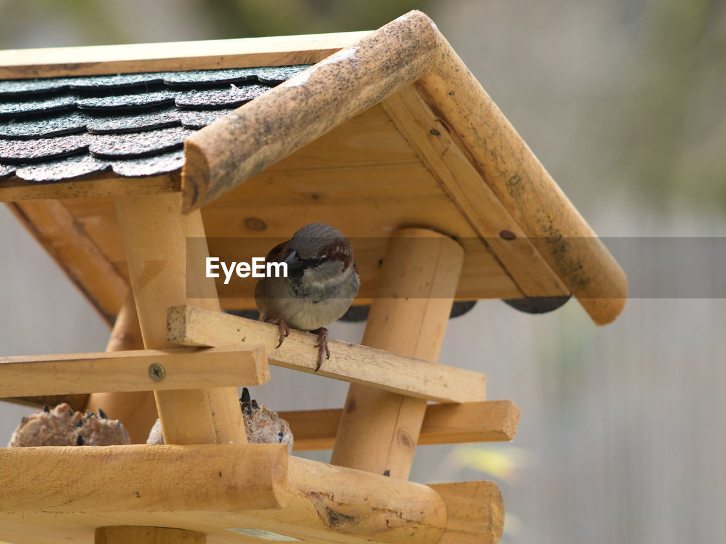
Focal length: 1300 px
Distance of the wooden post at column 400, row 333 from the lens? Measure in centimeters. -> 103.0 cm
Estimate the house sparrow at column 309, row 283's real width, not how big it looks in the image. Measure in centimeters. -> 6.4 cm
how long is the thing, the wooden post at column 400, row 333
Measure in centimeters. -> 19.8 cm
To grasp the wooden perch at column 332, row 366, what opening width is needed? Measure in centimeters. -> 2.4 cm
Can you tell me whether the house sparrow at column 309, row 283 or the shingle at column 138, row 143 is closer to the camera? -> the shingle
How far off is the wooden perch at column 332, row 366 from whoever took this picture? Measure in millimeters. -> 868 mm
